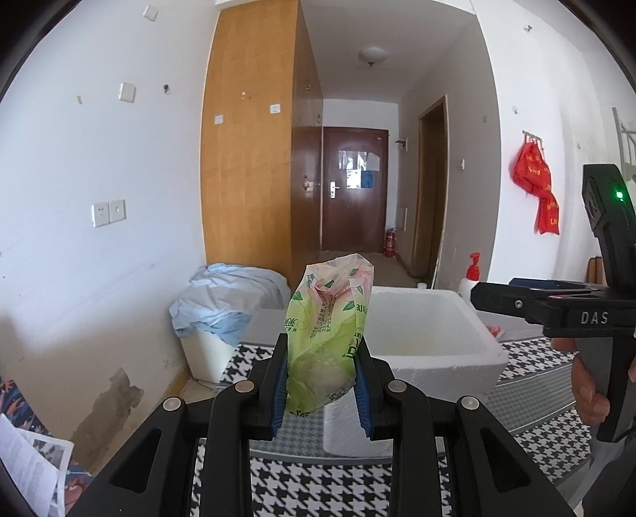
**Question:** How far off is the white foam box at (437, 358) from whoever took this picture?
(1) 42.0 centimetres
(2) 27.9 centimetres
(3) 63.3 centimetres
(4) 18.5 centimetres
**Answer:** 4

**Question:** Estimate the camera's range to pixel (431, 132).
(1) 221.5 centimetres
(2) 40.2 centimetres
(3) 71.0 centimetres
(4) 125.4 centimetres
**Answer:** 1

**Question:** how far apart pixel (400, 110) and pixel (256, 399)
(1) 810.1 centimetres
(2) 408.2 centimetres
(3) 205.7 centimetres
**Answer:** 2

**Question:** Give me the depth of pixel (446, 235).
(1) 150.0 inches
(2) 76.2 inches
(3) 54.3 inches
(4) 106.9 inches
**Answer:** 2

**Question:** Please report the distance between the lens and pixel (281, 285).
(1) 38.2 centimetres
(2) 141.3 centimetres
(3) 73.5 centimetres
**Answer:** 2

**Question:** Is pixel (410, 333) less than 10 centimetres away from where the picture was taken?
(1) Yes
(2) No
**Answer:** 2

